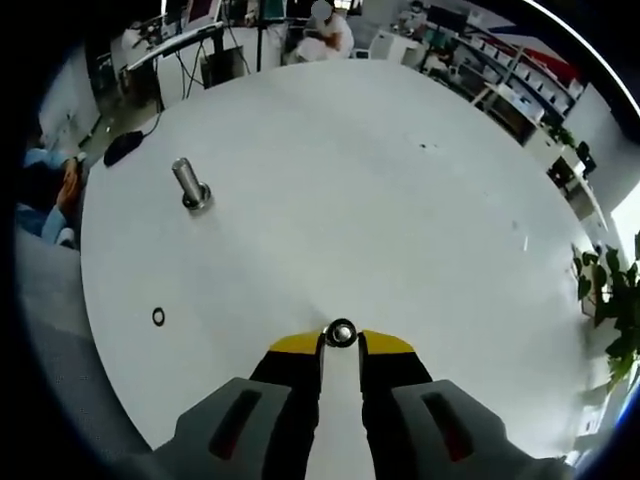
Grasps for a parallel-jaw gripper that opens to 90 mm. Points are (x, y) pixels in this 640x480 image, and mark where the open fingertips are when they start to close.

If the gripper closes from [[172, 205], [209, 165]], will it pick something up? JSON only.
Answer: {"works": true}

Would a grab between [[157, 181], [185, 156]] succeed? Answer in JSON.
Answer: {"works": false, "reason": "misses"}

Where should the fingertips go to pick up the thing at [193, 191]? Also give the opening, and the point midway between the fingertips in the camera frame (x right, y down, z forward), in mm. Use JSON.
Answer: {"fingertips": [[175, 196], [205, 172]], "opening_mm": 41, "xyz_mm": [-149, -56, 177]}

